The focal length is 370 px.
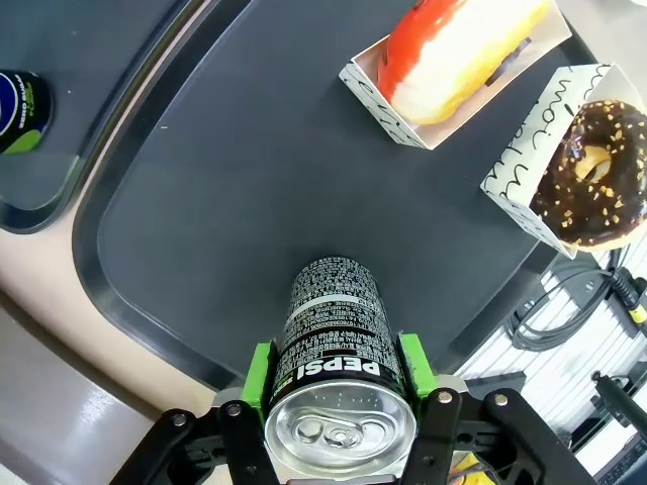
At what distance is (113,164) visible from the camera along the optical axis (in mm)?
189

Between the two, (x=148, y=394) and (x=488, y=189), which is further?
(x=148, y=394)

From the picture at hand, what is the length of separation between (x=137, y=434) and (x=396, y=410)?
0.267 metres

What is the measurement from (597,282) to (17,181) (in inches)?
25.32

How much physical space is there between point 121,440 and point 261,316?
192 millimetres

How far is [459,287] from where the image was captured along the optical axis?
23.4cm

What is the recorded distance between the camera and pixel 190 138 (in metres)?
0.190

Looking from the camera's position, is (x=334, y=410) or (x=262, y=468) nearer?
(x=262, y=468)

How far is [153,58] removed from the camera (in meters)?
0.172

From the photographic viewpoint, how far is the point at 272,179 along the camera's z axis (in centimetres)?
20.1

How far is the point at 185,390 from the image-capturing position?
247 millimetres

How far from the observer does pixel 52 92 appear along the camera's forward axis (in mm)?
169

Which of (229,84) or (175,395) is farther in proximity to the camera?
(175,395)

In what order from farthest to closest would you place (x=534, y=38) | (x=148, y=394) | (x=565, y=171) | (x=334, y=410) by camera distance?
1. (x=148, y=394)
2. (x=565, y=171)
3. (x=534, y=38)
4. (x=334, y=410)

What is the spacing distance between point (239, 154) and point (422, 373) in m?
0.147

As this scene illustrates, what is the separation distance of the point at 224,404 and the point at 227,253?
0.125 meters

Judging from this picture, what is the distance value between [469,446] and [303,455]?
52 millimetres

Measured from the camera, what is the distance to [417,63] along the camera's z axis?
0.112 m

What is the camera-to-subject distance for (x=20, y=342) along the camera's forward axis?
22.2 centimetres

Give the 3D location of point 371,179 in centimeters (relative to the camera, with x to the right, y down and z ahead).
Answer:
(2.7, -3.9, 20.5)

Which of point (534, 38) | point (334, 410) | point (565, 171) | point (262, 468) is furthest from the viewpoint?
point (565, 171)

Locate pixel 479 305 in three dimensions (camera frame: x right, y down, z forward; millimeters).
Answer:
(110, 41, 240)

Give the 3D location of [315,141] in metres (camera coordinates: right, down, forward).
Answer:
(-0.004, -0.058, 0.196)
